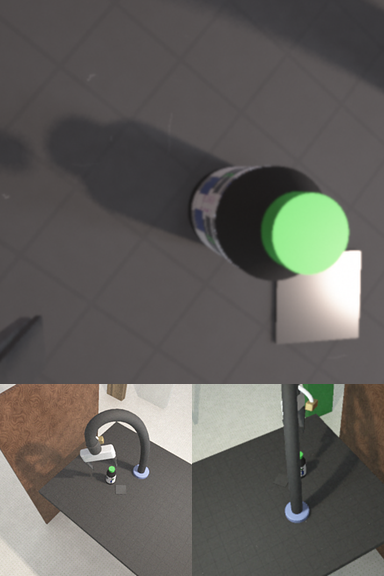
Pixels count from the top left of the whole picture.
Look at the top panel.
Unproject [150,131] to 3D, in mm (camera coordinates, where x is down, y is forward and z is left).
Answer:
(-34, 287, 23)

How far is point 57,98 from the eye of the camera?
278 millimetres

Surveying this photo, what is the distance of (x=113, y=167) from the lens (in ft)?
0.93

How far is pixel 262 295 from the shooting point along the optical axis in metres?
0.30

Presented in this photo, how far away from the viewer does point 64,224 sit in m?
0.28

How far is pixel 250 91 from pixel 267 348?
0.16m

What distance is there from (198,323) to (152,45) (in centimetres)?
16.5

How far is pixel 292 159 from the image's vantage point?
0.30 meters

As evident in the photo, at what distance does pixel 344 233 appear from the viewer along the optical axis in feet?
0.59

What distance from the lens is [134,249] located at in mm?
289

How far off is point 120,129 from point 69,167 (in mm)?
35

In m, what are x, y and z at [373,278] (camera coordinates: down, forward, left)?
(0.057, 0.316, -0.120)

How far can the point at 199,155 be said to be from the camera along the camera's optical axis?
0.961 feet
